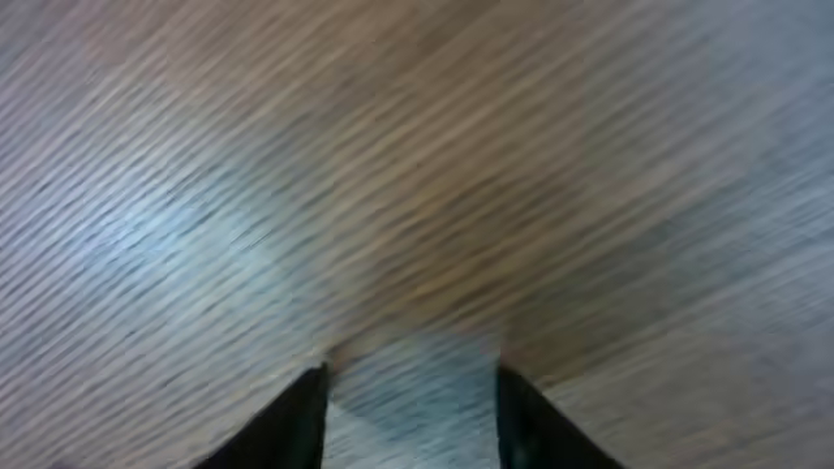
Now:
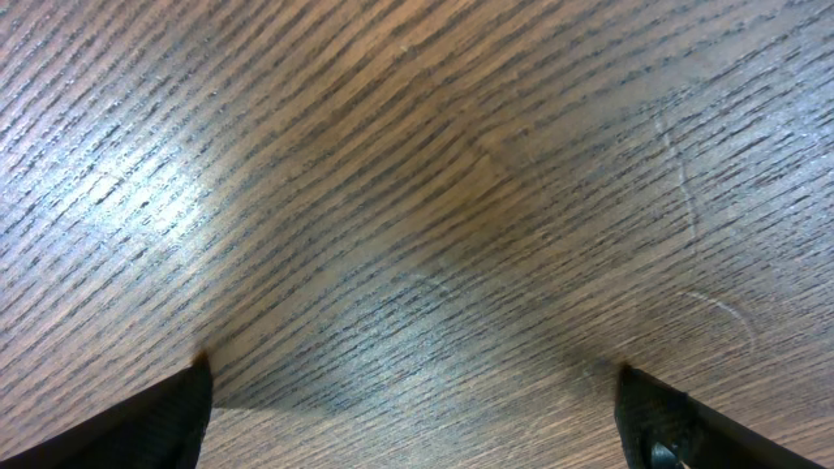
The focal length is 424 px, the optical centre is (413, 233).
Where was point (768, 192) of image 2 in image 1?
out of view
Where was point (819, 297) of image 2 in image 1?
out of view
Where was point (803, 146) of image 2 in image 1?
out of view
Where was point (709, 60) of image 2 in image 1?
out of view
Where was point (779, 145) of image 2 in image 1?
out of view
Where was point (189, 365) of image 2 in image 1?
on the gripper
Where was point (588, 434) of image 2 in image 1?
out of view
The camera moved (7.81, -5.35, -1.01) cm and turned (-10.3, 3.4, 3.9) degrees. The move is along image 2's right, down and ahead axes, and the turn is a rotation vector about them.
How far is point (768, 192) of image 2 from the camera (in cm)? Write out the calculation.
In image 1: out of view, so can't triangulate
Depth: about 7.6 cm
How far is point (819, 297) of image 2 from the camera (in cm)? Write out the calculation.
In image 1: out of view, so can't triangulate
Depth: about 8.6 cm
